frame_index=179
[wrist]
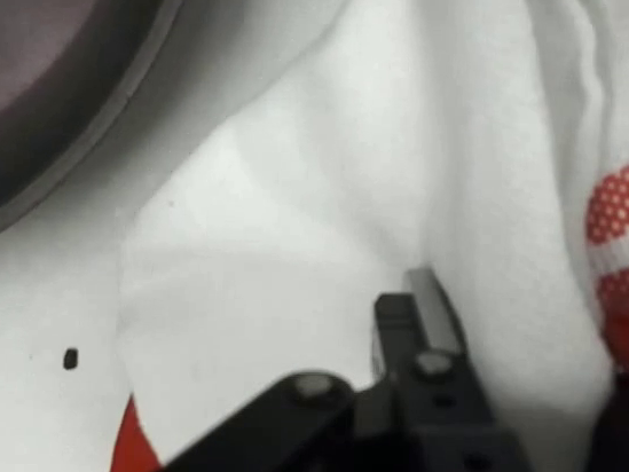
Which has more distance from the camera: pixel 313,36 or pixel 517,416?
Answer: Pixel 313,36.
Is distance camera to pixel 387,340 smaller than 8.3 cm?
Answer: Nope.
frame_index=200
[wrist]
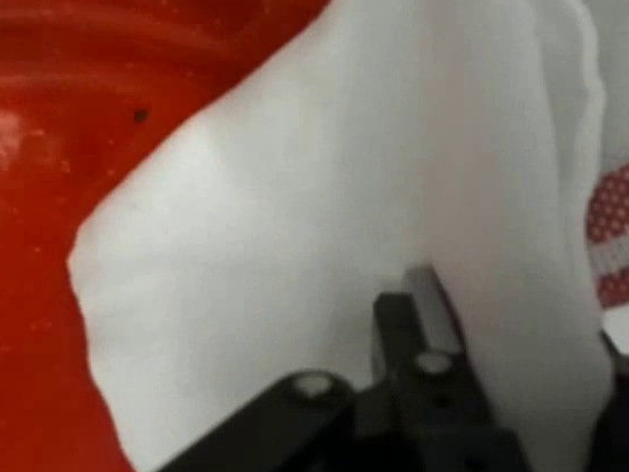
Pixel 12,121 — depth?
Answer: About 19.9 cm.
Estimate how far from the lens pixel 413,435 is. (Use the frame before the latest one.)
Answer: About 10.9 cm.
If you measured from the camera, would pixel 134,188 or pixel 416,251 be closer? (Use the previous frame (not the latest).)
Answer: Pixel 416,251.
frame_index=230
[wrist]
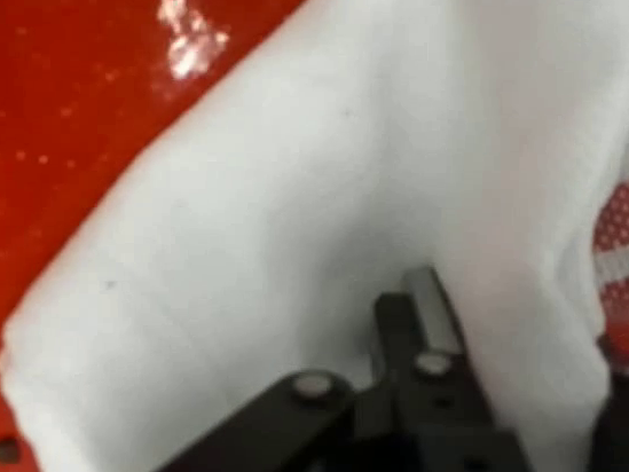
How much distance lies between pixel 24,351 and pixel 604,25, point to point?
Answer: About 11.2 cm.
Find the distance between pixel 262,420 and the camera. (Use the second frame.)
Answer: About 11.2 cm.
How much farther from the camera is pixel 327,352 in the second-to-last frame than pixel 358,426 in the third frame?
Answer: 4.3 cm.
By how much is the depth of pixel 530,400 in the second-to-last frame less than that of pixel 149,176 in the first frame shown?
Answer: 17.1 cm.
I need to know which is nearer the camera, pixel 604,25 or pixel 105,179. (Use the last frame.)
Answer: Pixel 604,25.
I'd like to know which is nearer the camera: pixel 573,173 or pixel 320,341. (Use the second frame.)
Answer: Pixel 573,173.
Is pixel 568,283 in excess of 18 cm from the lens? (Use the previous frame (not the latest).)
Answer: Nope.
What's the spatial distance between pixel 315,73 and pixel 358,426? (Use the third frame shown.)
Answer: About 6.4 cm.
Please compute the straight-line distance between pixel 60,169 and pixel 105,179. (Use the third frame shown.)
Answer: About 0.8 cm.
